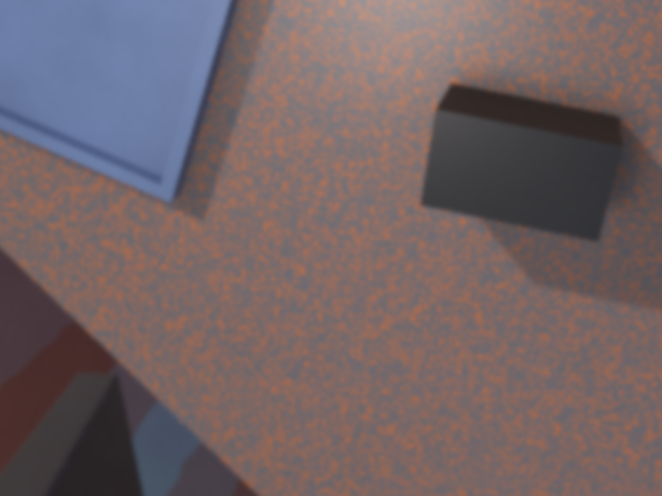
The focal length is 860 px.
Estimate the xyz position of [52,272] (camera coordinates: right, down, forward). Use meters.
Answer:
(-0.135, 0.011, 0.452)

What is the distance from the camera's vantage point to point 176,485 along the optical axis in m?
0.820

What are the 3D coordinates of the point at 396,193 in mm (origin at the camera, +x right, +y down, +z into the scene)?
(30, -25, 384)

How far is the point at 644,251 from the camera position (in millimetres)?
364

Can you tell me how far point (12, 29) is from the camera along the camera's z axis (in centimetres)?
39.8

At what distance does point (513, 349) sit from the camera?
402 mm

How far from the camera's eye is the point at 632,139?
1.132 ft

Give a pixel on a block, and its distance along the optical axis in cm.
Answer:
(522,162), 31.9 cm

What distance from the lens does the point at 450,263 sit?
15.43 inches

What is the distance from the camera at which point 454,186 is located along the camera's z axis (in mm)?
331

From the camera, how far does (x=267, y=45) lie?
1.221 ft
